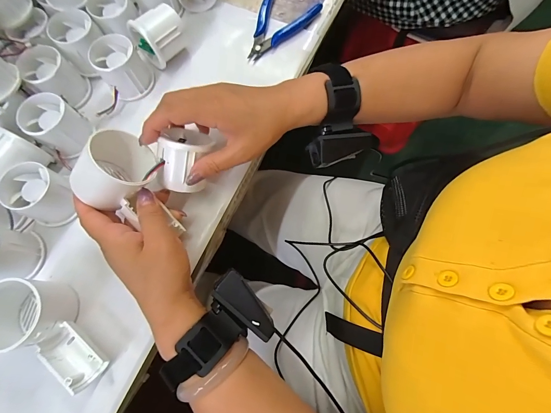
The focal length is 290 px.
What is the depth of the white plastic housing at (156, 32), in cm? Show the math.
Edges: (137, 17), (164, 69)
Real size ≈ 7.1 cm
Apparent size = √((164 − 137)² + (69 − 17)²) = 59 px
Depth = focal length × real size ÷ apparent size = 290 × 7.1 ÷ 59 = 34.9 cm
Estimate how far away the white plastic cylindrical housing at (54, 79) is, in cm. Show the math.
Edges: (23, 51), (82, 106)
Real size ≈ 9.6 cm
Apparent size = √((82 − 23)² + (106 − 51)²) = 81 px
Depth = focal length × real size ÷ apparent size = 290 × 9.6 ÷ 81 = 34.4 cm
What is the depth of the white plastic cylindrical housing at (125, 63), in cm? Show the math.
Edges: (98, 38), (145, 95)
Real size ≈ 8.9 cm
Apparent size = √((145 − 98)² + (95 − 38)²) = 74 px
Depth = focal length × real size ÷ apparent size = 290 × 8.9 ÷ 74 = 34.9 cm
